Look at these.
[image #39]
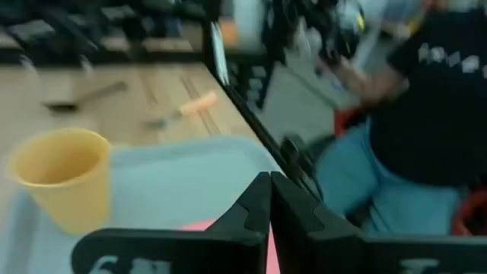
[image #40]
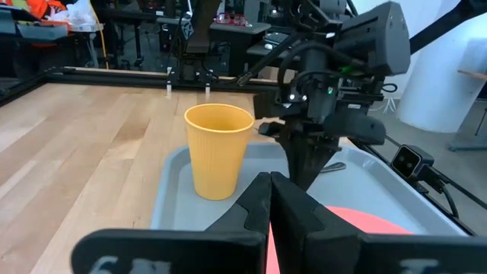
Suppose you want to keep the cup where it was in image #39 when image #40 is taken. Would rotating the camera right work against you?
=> No.
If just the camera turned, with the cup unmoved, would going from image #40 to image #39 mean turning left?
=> No.
